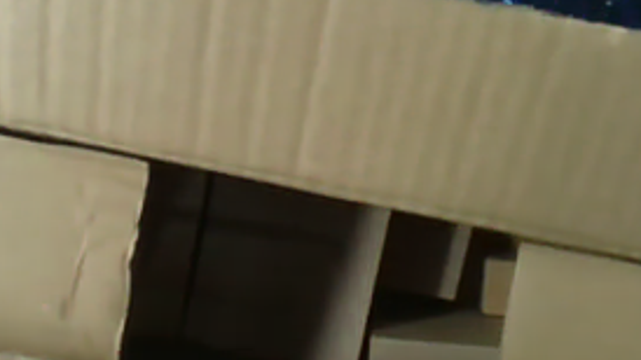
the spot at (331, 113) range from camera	24.8 cm
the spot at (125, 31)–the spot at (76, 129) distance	3.0 cm
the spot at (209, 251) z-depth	34.0 cm
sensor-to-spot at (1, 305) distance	26.3 cm
